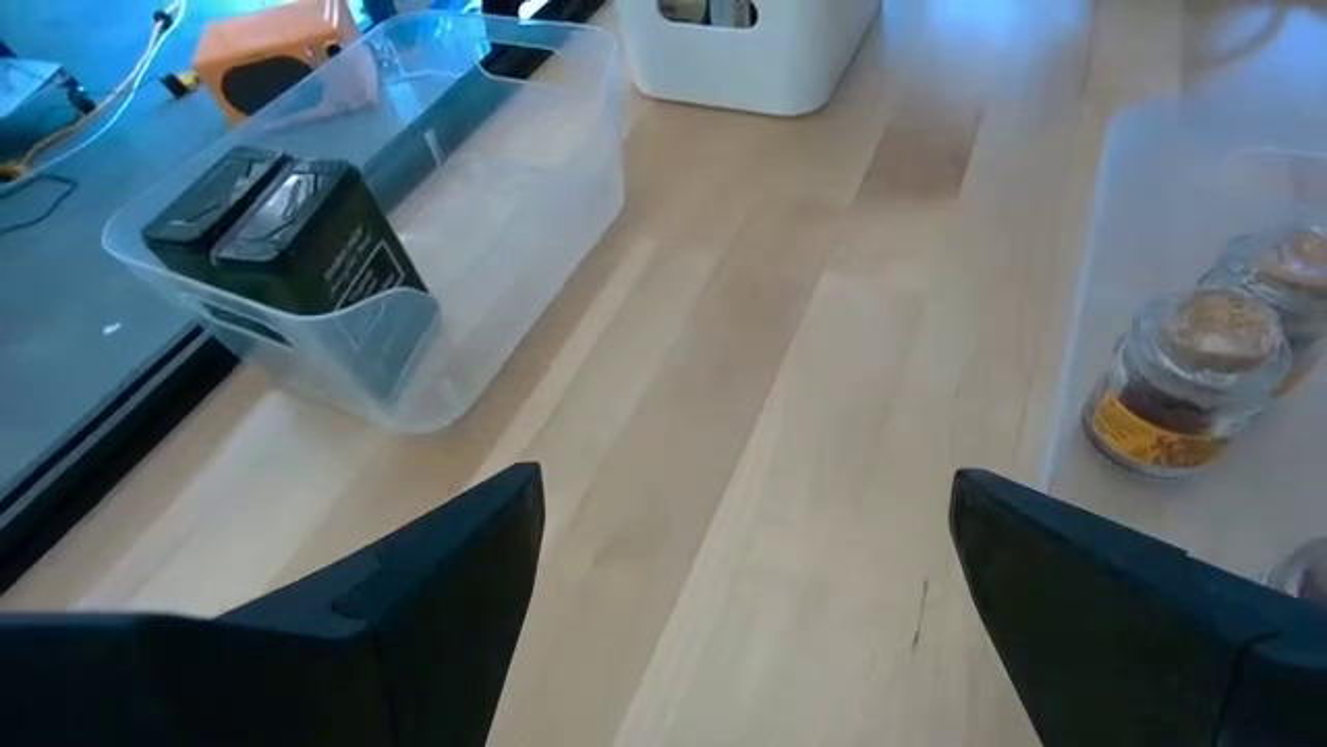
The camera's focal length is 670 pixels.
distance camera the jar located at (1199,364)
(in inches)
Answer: 7.4 in
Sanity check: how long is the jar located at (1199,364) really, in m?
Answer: 0.064 m
